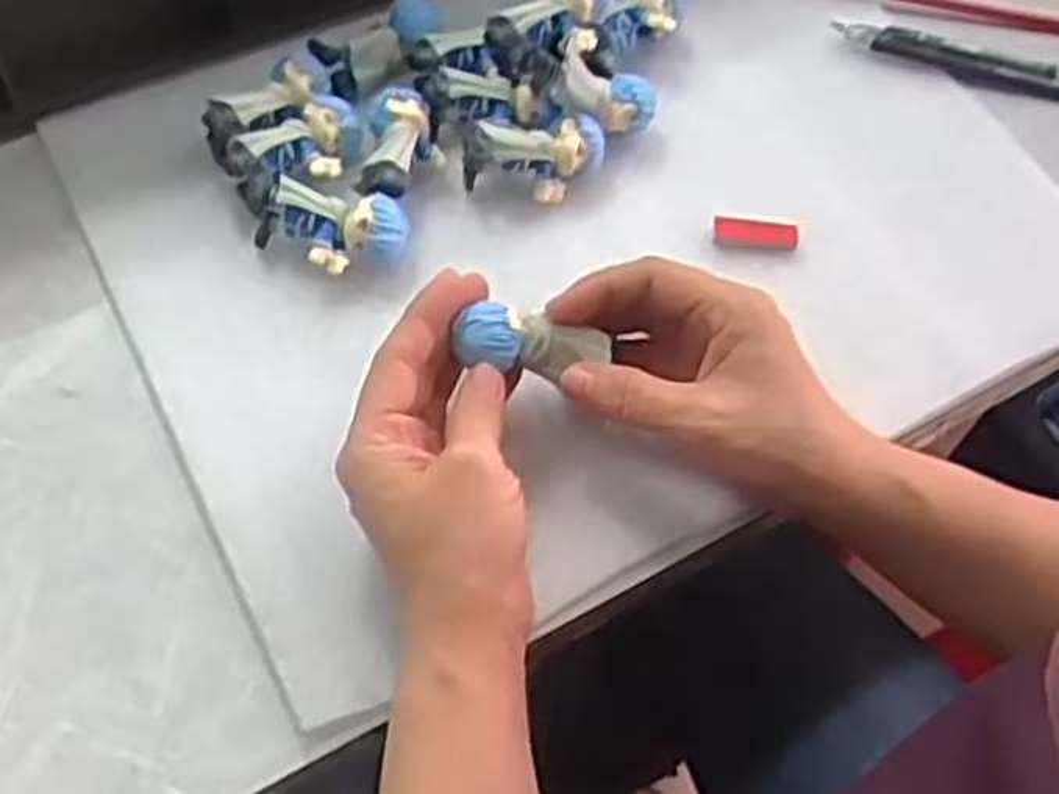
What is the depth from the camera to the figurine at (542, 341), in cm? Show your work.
Edge pixels: (451, 327), (612, 359)
Actual size across the view ≈ 6.2 cm
Apparent size = sqrt((612 - 451)^2 + (359 - 327)^2) = 164 px
Focal length ≈ 1130 px
Distance from the camera = focal length * actual size / apparent size = 1130 * 6.2 / 164 = 42.7 cm
